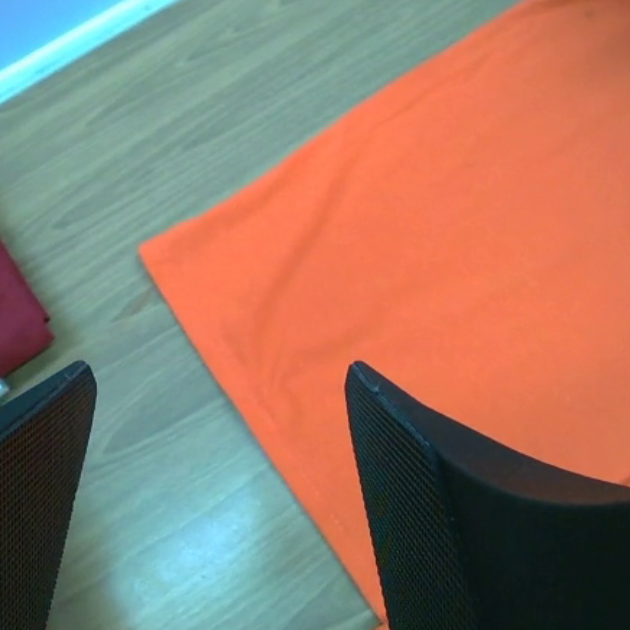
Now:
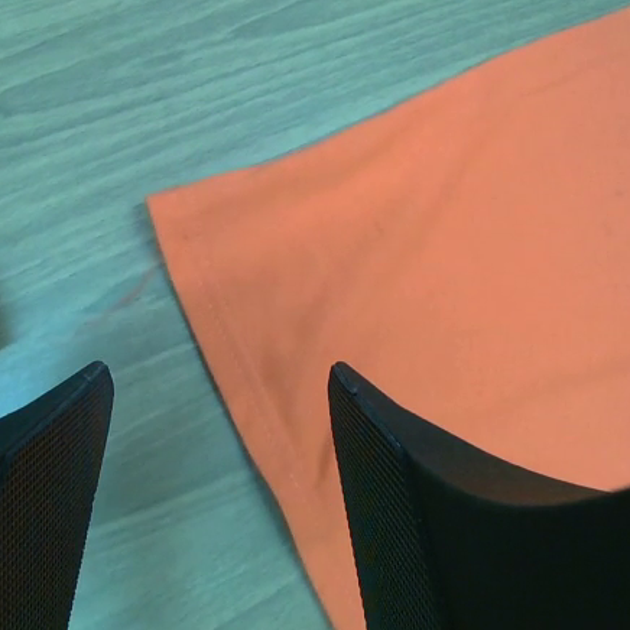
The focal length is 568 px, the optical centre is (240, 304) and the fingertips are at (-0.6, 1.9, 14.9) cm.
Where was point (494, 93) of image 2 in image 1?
[357, 129]
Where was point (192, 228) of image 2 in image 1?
[166, 257]
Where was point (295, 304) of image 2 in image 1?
[238, 290]
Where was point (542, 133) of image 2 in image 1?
[397, 143]
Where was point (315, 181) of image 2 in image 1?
[242, 214]
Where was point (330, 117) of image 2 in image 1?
[247, 176]
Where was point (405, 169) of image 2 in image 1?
[301, 192]
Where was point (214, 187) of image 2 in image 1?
[176, 230]
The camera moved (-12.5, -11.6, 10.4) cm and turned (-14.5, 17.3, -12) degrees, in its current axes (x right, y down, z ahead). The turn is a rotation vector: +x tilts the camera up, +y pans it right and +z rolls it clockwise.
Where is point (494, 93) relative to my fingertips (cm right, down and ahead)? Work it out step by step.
Same point in image 1: (357, 129)
Lens distortion: small
With the camera's turn undone = (357, 129) rotated by (14.5, -17.3, 12) degrees = (240, -24)
Shift in x = 240 - 494 = -254 px
Pixels from centre = 240 - 240 = 0 px
Depth = (focal length * move right - pixels from centre * move ahead) / shift = (568 * (-12.5) - 0 * 10.4) / (-254) = (-7100 - 0) / (-254) = -7100 / (-254) = 28.0 cm
Right of the camera: about 12.7 cm
Down from the camera: about -10.5 cm
Offset = (right, down, depth) - fingertips = (12.7, -10.5, 28.0) - (-0.6, 1.9, 14.9) = (13.3, -12.4, 13.1) cm
Is that point where the fingertips would close? no
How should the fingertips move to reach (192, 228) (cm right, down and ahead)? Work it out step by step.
Same point in image 1: (166, 257)
Lens distortion: small
With the camera's turn undone = (166, 257) rotated by (14.5, -17.3, 12) degrees = (-2, 57)
Shift in x = -2 - 192 = -194 px
Pixels from centre = -2 - 240 = -242 px
Depth = (focal length * move right - pixels from centre * move ahead) / shift = (568 * (-12.5) - (-242) * 10.4) / (-194) = (-7100 - (-2516.8)) / (-194) = -4583.2 / (-194) = 23.6 cm
Right of the camera = (x - centre x) * depth / focal length = (192 - 240) * 23.6 / 568 = -2.0 cm
Down from the camera = (y - centre y) * depth / focal length = (228 - 304) * 23.6 / 568 = -3.2 cm
Offset = (right, down, depth) - fingertips = (-2.0, -3.2, 23.6) - (-0.6, 1.9, 14.9) = (-1.4, -5.1, 8.7) cm
Is that point where the fingertips would close? no
